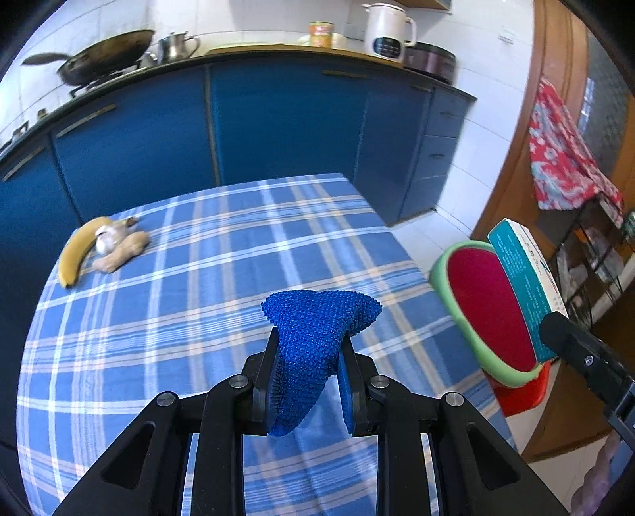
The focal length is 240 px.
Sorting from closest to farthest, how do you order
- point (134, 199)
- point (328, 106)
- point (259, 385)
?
point (259, 385) → point (134, 199) → point (328, 106)

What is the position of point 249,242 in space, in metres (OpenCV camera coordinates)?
(-0.075, -0.034, 0.286)

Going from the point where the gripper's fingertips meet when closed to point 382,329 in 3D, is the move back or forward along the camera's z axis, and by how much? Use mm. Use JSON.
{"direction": "forward", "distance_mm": 88}

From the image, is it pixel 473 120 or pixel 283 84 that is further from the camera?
pixel 473 120

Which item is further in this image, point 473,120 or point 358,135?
point 473,120

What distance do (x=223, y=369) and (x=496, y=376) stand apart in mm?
284

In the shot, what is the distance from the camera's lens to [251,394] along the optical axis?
0.076 metres

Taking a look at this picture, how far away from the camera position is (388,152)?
0.833 meters

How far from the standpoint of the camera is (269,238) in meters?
0.292

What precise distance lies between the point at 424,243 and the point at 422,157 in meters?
0.442

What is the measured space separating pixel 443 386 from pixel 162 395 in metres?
0.211

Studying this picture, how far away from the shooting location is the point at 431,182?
115.6cm

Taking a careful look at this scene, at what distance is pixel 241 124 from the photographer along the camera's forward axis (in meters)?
0.496

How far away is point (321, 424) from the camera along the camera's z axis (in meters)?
0.158

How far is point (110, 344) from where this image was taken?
0.180m

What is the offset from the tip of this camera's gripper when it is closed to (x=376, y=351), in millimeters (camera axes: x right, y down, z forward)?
(57, 36, 72)

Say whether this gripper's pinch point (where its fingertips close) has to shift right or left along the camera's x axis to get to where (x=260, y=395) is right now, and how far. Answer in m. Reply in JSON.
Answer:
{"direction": "left", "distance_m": 0.017}

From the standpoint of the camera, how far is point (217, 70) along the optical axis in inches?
14.39

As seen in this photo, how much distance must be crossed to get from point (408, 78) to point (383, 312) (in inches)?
33.63

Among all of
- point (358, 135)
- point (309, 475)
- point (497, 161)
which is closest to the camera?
point (309, 475)

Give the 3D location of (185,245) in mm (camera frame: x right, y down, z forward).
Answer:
(-160, -32, 279)

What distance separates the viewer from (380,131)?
0.736 meters

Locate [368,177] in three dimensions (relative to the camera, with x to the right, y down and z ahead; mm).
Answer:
(217, -357, 874)

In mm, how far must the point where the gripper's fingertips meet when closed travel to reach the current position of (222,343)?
108

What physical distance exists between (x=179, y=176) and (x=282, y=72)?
1.165ft

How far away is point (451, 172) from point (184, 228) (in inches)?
55.81

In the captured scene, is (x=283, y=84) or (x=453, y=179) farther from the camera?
(x=453, y=179)
